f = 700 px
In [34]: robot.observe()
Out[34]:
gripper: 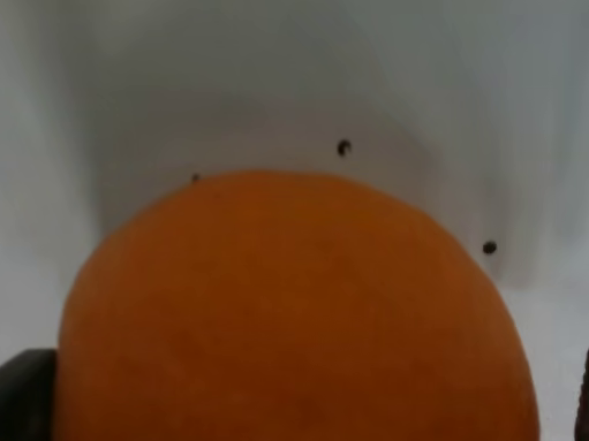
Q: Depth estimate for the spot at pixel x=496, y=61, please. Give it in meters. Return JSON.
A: {"result_m": 0.140}
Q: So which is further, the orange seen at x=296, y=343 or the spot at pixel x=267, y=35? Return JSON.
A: {"result": "spot at pixel x=267, y=35"}
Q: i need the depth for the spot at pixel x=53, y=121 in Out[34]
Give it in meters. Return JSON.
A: {"result_m": 0.147}
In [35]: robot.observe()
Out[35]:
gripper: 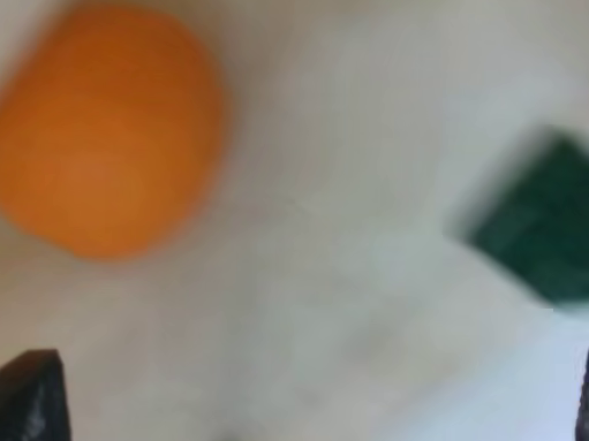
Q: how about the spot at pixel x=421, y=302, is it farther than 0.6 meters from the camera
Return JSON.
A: {"result": false}
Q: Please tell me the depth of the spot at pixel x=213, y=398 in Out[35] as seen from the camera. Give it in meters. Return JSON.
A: {"result_m": 0.273}
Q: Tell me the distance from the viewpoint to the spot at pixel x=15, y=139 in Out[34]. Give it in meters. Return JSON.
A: {"result_m": 0.149}
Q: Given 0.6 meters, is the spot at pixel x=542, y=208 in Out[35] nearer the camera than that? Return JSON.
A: {"result": true}
